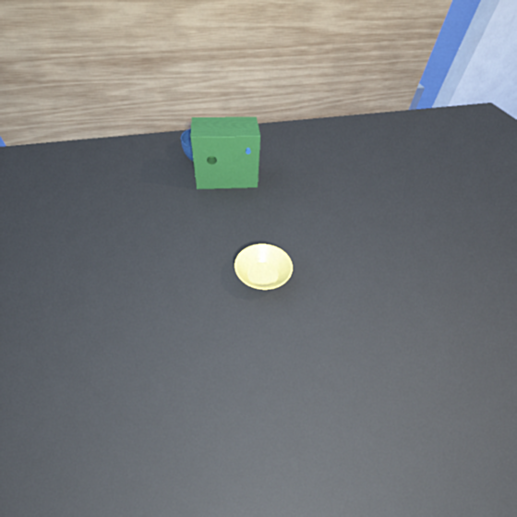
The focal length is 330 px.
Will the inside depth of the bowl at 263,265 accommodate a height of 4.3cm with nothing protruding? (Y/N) N
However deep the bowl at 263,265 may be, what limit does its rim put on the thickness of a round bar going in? ~7.9cm
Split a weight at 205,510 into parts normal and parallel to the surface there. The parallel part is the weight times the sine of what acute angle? ~0 deg
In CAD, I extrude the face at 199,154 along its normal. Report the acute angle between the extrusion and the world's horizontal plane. ~0 deg
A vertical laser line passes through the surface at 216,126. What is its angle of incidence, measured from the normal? ~0 deg
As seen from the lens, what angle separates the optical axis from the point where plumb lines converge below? ~40 deg
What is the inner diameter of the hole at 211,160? ~1.7cm
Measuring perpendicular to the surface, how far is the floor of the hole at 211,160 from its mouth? ~2.1cm
